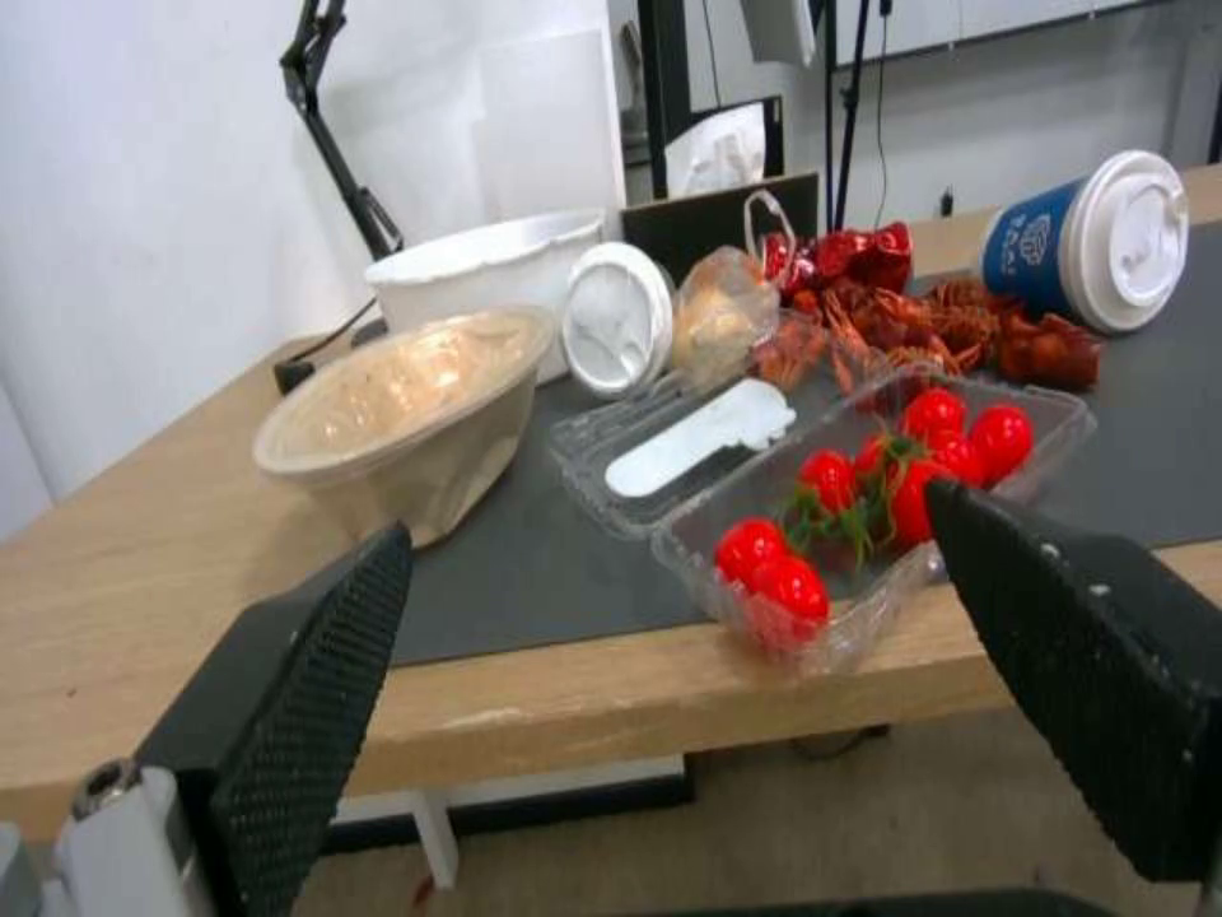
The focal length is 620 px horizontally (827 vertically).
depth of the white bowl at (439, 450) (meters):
0.298
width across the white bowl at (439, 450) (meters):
0.116
